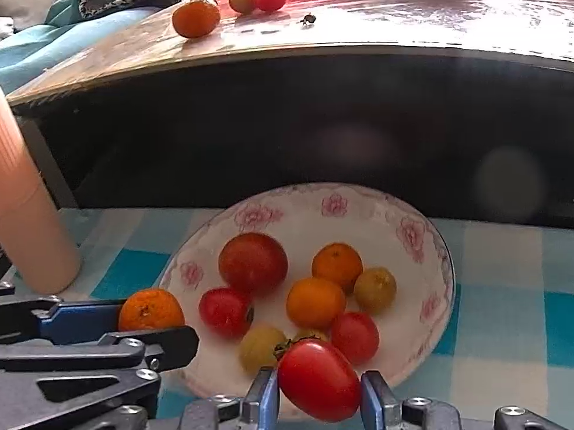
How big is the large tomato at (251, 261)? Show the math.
Real size ≈ 4.3 cm
Endpoints: (223, 247), (284, 278)
Apparent size = sqrt((284 - 223)^2 + (278 - 247)^2) = 68 px
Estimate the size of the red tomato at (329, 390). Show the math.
Real size ≈ 3.1 cm
Endpoints: (288, 349), (353, 414)
Apparent size = sqrt((353 - 288)^2 + (414 - 349)^2) = 92 px
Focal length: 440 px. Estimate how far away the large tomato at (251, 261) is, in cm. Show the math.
Distance from the camera = focal length * real size / apparent size = 440 * 4.3 / 68 = 27.8 cm
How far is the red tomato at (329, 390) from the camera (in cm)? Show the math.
Distance from the camera = focal length * real size / apparent size = 440 * 3.1 / 92 = 14.8 cm
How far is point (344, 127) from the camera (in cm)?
27.1
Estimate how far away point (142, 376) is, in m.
0.120
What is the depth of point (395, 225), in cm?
29.0
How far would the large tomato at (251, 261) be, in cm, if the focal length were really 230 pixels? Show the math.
Distance from the camera = focal length * real size / apparent size = 230 * 4.3 / 68 = 14.5 cm
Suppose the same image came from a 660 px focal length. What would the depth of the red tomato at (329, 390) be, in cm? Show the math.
Distance from the camera = focal length * real size / apparent size = 660 * 3.1 / 92 = 22.2 cm
